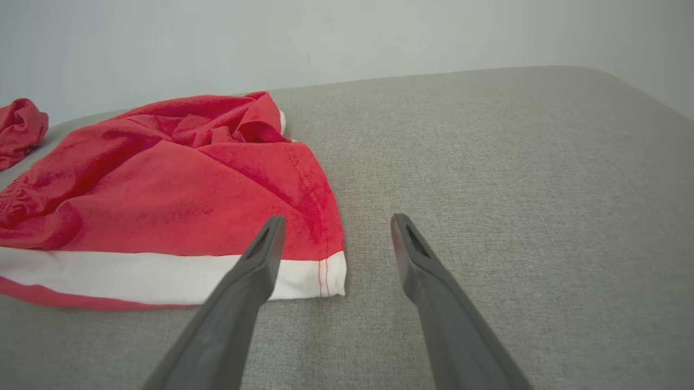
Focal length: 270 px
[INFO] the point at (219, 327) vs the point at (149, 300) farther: The point at (149, 300).
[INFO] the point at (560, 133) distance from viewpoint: 0.247 metres.
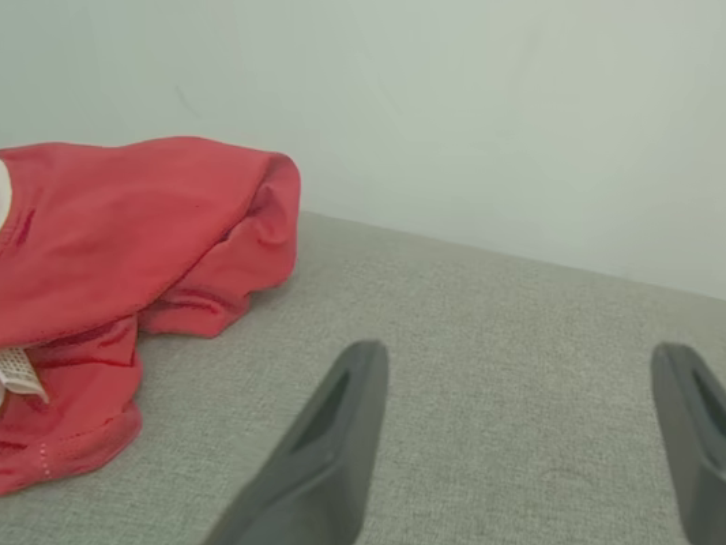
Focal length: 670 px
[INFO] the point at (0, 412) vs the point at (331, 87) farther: The point at (331, 87).
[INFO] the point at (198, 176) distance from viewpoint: 0.383 metres.
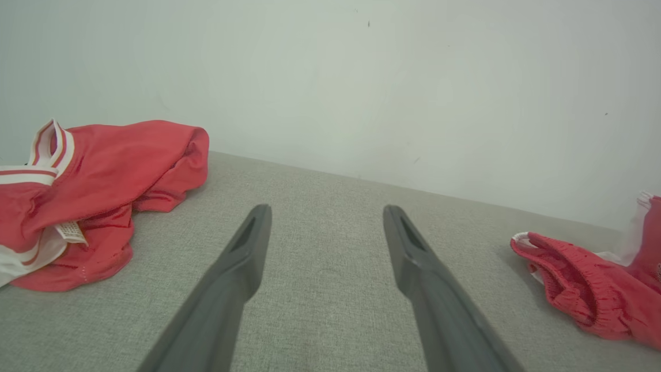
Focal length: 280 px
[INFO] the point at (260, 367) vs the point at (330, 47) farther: The point at (330, 47).
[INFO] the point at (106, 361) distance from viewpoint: 0.160 metres.
